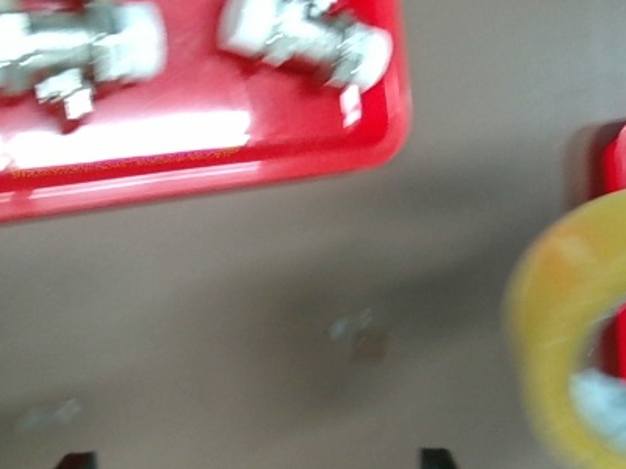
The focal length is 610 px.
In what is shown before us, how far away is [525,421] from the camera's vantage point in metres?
0.552

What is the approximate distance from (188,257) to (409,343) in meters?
0.195

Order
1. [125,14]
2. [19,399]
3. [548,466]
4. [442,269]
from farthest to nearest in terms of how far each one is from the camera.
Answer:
[548,466]
[442,269]
[19,399]
[125,14]

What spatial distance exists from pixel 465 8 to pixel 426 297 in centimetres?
23.4

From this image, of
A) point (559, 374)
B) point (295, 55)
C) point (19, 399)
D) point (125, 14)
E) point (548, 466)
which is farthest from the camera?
point (548, 466)

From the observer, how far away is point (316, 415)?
0.441 meters

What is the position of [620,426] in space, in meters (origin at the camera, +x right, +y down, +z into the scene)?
(0.153, 0.096, 0.303)

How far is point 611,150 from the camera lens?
22.70 inches

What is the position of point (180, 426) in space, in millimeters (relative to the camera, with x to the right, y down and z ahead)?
(-86, 124, 389)

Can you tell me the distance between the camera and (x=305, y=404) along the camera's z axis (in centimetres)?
43.5

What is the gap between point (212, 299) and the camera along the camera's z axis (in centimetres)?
39.6

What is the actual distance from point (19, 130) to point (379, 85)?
234 millimetres

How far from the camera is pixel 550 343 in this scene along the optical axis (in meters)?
0.269

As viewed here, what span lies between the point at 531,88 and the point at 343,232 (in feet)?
0.749

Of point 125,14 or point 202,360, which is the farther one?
point 202,360

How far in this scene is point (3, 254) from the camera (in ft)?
1.091

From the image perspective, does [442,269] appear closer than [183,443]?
No

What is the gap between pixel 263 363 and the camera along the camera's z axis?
1.368 feet

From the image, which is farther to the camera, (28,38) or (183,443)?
(183,443)

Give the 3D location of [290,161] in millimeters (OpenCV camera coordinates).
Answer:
(-15, -47, 394)

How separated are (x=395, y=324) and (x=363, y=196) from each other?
104mm

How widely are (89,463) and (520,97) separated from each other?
0.479 metres

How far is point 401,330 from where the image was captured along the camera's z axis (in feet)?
1.560
